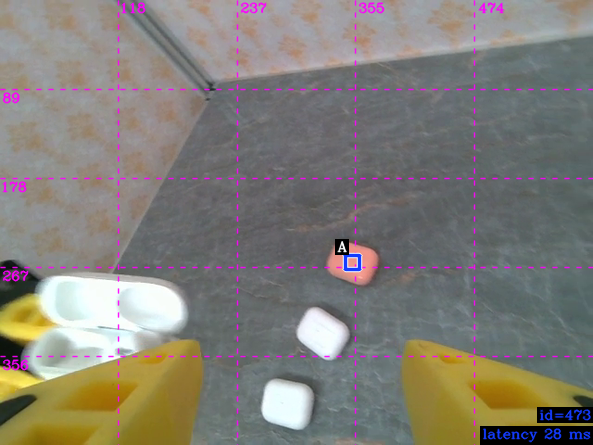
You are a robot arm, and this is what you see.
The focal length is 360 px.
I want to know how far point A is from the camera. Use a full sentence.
The depth of point A is 42.1 cm.
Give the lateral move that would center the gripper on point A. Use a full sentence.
Laterally, point A lies away from the gripper tips by 6.0 cm right.
